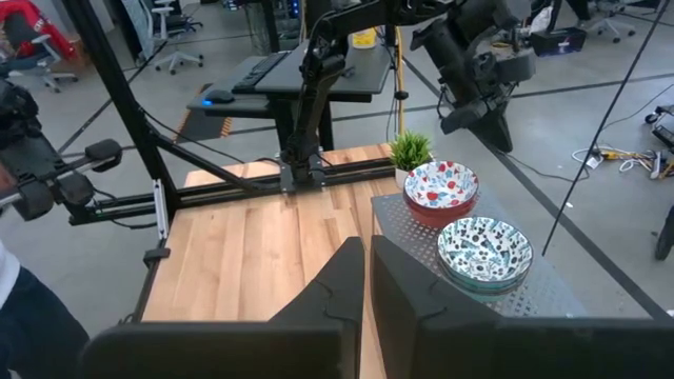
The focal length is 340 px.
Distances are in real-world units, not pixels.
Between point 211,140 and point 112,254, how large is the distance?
1.264m

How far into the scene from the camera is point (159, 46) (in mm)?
4742

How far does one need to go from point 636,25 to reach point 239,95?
18.488 ft

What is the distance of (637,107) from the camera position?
2.858m

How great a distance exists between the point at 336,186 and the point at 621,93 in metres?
3.474

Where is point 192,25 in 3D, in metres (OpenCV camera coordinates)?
(-1.963, -2.293, 4.687)

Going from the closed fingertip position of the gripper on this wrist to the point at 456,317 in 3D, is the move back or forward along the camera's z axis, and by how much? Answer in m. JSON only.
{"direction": "back", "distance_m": 0.050}

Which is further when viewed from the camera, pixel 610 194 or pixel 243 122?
pixel 243 122

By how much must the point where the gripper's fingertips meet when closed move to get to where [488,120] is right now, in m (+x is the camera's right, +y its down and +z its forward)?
(0.209, -0.120, 0.376)

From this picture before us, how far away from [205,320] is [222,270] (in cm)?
12.4

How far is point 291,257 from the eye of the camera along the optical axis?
780 millimetres

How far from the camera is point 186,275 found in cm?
75.8

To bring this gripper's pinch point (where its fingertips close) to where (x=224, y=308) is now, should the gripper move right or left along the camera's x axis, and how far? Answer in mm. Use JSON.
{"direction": "left", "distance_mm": 231}

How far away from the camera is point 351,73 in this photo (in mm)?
1261

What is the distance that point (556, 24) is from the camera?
4.271m

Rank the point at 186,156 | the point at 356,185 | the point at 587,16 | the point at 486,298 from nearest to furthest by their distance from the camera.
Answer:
the point at 486,298 < the point at 186,156 < the point at 356,185 < the point at 587,16

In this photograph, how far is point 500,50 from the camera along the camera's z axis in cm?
45.4

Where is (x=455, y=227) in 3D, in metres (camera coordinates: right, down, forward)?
(0.178, 0.053, 0.502)

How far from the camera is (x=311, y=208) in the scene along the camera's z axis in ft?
2.960

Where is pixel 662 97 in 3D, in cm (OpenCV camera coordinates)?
(286.8, -82.4, 295.9)

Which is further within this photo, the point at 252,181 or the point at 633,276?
the point at 633,276

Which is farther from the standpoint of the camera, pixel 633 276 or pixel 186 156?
pixel 633 276

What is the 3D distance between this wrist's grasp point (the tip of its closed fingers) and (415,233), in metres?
0.510

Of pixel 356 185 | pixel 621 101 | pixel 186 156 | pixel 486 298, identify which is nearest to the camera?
pixel 486 298

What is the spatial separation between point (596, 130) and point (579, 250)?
141.8 cm

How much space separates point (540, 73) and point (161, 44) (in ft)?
15.749

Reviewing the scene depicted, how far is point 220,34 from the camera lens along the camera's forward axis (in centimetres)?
512.4
